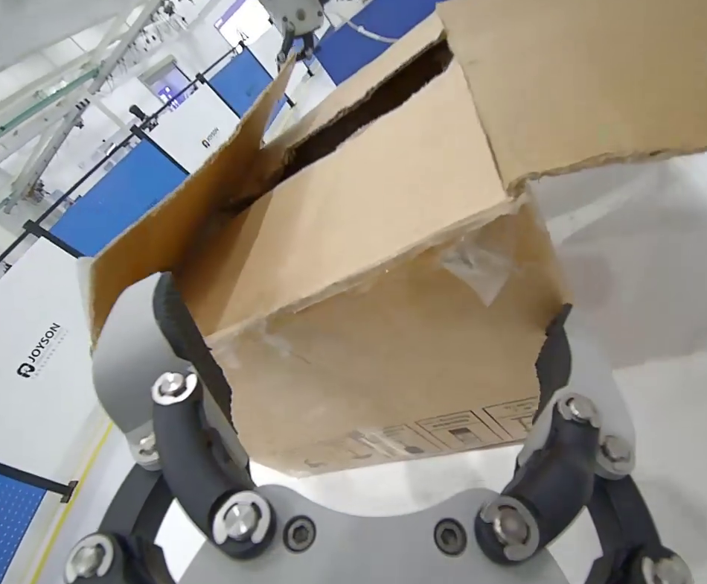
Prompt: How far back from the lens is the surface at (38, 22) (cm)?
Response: 635.2 cm

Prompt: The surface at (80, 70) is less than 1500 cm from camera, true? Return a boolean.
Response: True

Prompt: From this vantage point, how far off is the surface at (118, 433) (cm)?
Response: 229.0 cm

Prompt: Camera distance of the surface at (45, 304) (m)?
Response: 2.399 m

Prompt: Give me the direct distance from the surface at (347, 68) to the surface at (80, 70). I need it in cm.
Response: 940.4 cm

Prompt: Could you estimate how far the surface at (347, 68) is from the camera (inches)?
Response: 42.6 in

